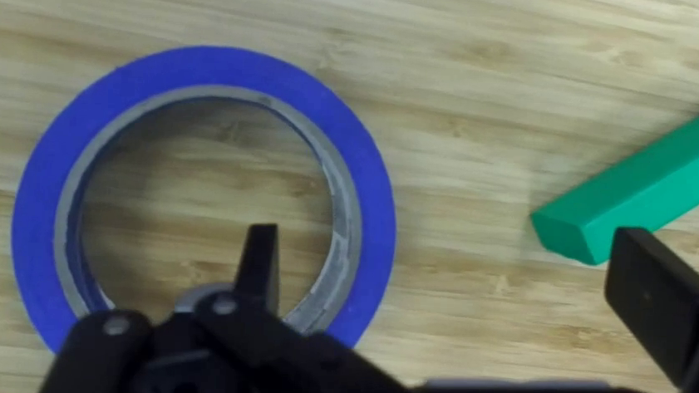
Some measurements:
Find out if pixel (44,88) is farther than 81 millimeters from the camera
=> Yep
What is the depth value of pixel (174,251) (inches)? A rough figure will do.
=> 7 inches
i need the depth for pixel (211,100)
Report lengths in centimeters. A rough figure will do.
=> 18 centimeters
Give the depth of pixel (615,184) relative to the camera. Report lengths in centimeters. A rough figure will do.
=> 20 centimeters
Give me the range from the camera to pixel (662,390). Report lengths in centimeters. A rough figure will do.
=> 24 centimeters
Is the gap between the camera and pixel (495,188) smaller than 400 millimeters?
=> Yep
